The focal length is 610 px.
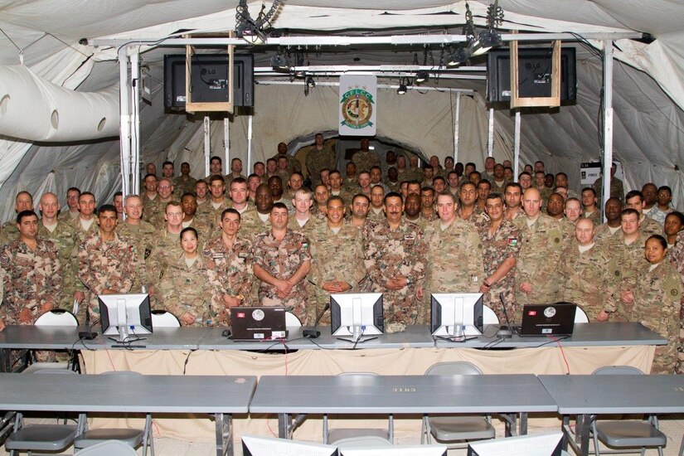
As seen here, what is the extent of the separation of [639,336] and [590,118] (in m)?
5.20

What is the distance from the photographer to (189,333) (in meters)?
4.69

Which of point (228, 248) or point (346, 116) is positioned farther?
point (346, 116)

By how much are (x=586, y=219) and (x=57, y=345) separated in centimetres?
440

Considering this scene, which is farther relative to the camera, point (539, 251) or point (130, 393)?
point (539, 251)

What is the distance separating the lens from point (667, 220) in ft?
19.1

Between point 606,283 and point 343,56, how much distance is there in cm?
619

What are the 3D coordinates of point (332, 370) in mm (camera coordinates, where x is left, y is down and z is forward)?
(66, 1029, 4383)

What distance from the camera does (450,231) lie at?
5.41 m

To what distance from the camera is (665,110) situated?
709cm

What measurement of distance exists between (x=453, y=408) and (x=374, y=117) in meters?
6.73

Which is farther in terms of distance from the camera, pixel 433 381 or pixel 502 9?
pixel 502 9

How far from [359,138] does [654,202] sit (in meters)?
7.91

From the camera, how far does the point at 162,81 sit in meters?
8.42

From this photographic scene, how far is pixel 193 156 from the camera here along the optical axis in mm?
11773

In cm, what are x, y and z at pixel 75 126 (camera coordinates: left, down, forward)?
(252, -96, 573)

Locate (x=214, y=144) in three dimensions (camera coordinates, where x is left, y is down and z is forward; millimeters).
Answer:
(2456, -1603, 11648)

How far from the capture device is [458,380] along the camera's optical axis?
3.81 metres

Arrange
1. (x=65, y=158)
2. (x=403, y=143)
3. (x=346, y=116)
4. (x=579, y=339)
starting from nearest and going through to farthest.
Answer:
(x=579, y=339) < (x=65, y=158) < (x=346, y=116) < (x=403, y=143)

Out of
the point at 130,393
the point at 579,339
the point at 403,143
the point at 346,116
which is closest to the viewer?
the point at 130,393

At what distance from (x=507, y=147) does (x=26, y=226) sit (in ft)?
28.9

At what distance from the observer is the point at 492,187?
32.1ft

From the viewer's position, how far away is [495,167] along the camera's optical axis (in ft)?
32.1
